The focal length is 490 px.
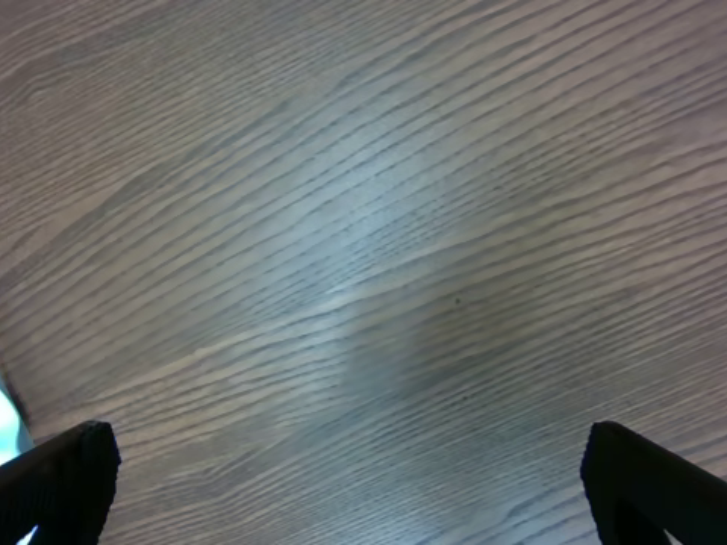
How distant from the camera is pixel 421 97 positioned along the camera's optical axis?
0.979ft

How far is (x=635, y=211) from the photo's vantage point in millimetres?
293

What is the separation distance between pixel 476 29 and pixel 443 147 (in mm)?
73

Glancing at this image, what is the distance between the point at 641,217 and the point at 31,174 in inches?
15.24

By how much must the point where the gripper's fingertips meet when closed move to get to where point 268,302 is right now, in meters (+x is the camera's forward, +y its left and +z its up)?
(0.214, 0.056, 0.016)

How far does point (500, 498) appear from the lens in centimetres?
30.4

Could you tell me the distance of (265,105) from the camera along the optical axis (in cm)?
30.5

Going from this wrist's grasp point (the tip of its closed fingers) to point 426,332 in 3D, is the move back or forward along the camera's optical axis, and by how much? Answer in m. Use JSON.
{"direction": "forward", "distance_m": 0.209}

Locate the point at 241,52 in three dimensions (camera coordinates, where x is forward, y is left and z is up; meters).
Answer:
(0.305, 0.077, 0.139)

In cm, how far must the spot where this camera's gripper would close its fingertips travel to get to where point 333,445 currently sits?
22.8

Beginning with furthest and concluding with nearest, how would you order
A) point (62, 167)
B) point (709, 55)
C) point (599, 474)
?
1. point (62, 167)
2. point (709, 55)
3. point (599, 474)

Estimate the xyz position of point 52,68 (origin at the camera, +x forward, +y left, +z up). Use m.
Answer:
(0.313, 0.206, 0.135)

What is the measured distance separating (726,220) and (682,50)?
10.1 cm

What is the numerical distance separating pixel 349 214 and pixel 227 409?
147 millimetres

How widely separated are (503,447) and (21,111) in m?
0.38

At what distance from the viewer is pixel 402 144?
0.985ft

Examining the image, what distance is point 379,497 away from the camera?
1.013 feet

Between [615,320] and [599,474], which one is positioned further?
[615,320]

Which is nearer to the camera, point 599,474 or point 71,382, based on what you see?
point 599,474

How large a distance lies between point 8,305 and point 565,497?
0.38 m

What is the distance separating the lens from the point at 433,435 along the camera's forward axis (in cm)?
30.5

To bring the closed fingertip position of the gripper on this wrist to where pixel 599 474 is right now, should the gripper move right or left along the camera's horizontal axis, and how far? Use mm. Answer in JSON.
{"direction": "right", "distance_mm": 47}

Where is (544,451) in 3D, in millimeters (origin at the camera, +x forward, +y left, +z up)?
(301, -109, -109)

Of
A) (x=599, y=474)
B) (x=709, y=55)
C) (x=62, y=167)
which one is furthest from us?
(x=62, y=167)

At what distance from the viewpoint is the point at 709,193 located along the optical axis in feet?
0.95

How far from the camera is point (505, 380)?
11.86 inches

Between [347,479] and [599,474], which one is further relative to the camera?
[347,479]
